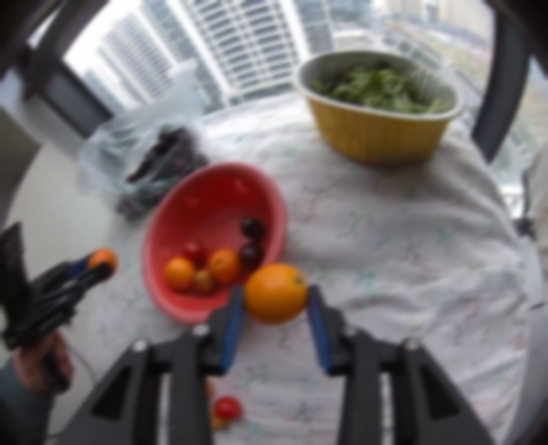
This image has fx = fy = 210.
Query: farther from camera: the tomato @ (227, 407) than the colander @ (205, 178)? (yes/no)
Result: no
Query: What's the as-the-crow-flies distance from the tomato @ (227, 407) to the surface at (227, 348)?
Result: 17.1 centimetres
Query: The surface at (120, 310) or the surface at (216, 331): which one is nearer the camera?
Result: the surface at (216, 331)
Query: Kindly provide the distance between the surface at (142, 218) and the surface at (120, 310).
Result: 18.7 centimetres
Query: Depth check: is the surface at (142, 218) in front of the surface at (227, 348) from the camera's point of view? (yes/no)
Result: no
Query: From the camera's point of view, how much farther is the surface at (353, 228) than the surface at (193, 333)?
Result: 15.2 centimetres
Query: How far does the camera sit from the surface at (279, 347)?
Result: 20.4 centimetres
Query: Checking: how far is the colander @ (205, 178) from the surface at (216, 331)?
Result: 23.2 centimetres
